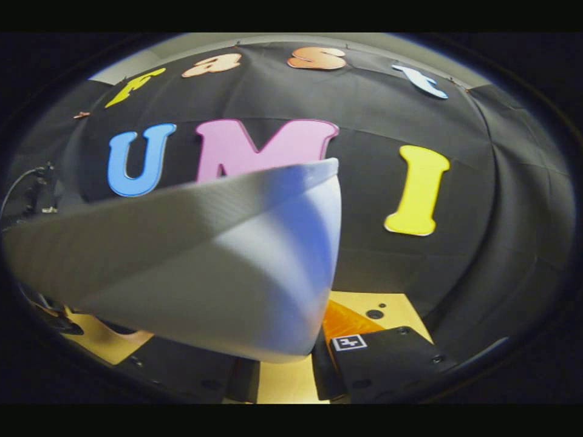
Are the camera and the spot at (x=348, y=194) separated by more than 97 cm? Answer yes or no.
No
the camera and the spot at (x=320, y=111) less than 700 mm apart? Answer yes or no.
Yes
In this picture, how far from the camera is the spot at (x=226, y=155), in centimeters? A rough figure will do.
Measured from the camera, the spot at (x=226, y=155) is 41 cm away.
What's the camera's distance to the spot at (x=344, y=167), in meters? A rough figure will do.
The range from the camera to the spot at (x=344, y=167) is 0.40 m.
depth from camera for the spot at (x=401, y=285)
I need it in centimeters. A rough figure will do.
Measured from the camera, the spot at (x=401, y=285) is 48 cm away.
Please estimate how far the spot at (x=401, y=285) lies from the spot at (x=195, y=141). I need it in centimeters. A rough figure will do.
The straight-line distance between the spot at (x=401, y=285) and the spot at (x=195, y=141) is 80 cm.
